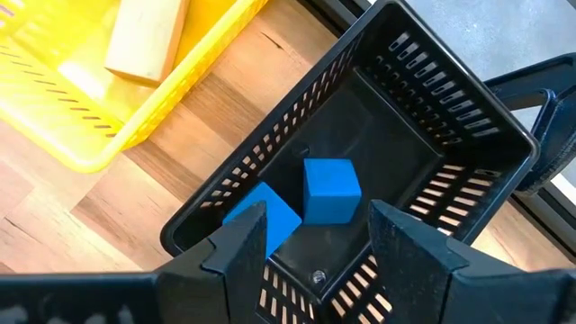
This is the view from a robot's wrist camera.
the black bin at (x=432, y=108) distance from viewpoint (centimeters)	17.1
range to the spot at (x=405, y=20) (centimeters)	14.0
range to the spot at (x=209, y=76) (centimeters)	17.7
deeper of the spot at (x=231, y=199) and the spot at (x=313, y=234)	spot at (x=313, y=234)
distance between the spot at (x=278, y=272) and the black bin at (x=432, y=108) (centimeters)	13.4
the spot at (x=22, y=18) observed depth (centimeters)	15.9
